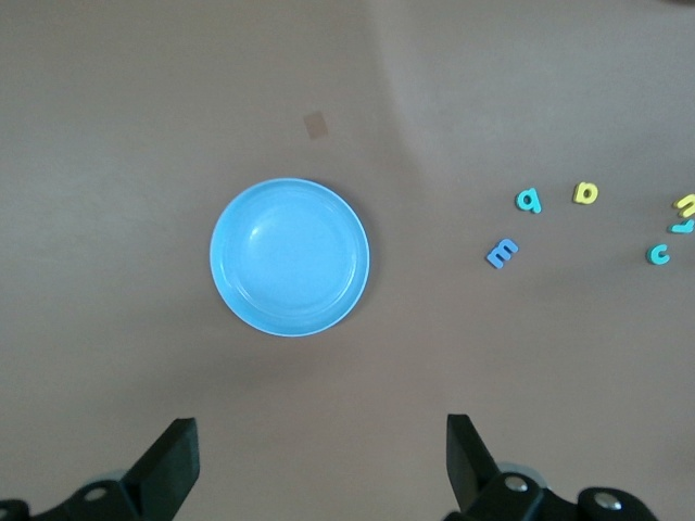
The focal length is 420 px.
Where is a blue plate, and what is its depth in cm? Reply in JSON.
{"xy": [288, 255], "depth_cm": 53.9}
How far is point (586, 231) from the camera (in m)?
0.532
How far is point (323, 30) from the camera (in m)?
0.499
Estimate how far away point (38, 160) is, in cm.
53.0
